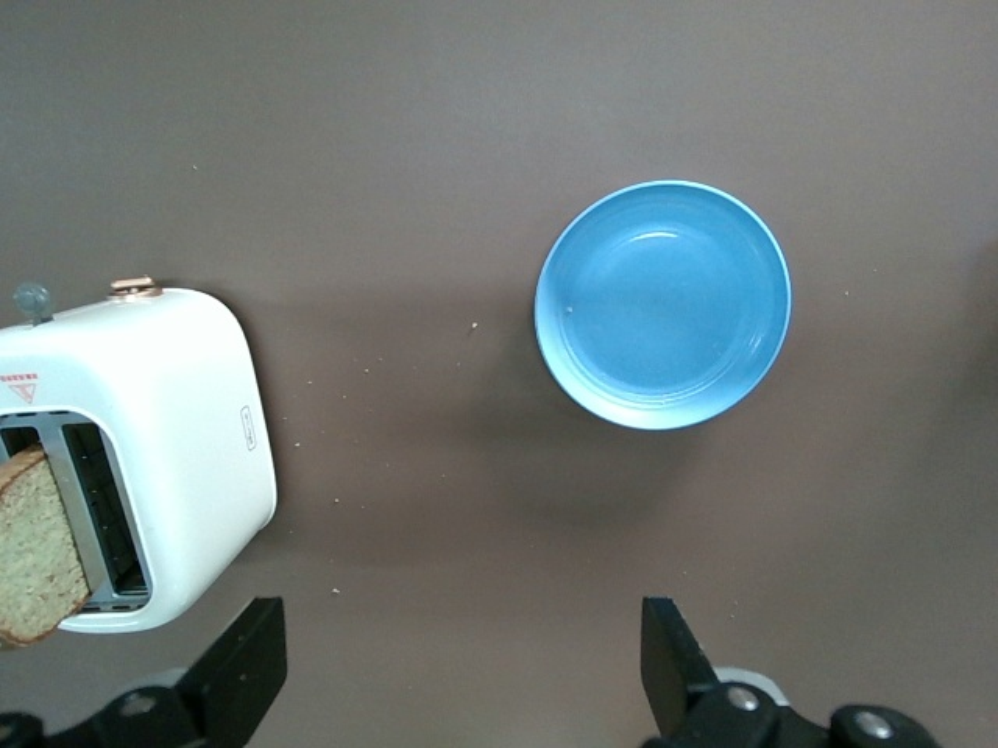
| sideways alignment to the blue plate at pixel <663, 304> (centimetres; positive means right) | +13.9 |
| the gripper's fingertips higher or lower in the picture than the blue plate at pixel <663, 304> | lower |
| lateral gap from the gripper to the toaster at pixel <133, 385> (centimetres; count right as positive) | -22.4 |
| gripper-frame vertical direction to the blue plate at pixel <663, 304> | up |
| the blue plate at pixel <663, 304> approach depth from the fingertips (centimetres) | 33.6 |
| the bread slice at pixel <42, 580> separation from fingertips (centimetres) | 36.3 |
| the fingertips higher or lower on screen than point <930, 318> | lower |
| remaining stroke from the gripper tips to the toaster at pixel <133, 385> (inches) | 8.5 |
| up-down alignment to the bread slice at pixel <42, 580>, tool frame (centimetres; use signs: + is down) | +8.4 |
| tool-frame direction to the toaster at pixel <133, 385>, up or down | up |
